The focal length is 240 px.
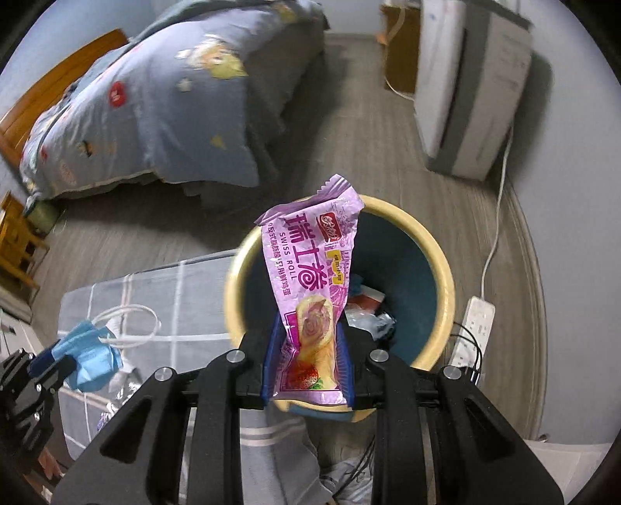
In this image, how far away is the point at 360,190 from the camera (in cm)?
64.9

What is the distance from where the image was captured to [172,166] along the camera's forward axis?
43.4cm

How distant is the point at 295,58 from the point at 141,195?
885mm

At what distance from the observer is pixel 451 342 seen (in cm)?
42.2

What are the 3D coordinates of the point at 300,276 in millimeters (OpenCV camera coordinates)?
(-3, 10, 107)

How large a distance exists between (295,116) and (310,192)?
466 mm

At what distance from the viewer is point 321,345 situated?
0.102m

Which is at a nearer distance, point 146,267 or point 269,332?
point 269,332

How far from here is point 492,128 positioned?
0.449 metres

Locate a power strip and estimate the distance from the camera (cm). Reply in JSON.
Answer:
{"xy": [472, 330], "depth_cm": 40.4}

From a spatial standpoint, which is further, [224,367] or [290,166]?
[290,166]

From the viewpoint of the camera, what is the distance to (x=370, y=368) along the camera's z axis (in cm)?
7.2

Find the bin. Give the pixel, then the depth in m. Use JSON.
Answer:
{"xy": [439, 272], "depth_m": 0.243}

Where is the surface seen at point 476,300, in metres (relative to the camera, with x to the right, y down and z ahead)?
(0.379, 0.103, 0.432)

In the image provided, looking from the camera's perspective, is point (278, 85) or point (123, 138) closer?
point (123, 138)

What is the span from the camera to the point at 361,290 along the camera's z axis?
1.414ft

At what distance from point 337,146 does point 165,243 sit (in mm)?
648

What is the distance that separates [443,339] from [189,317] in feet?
1.002

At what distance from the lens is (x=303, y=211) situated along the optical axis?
109 millimetres

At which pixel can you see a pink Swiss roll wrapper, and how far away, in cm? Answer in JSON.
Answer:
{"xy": [311, 268], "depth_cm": 10.5}
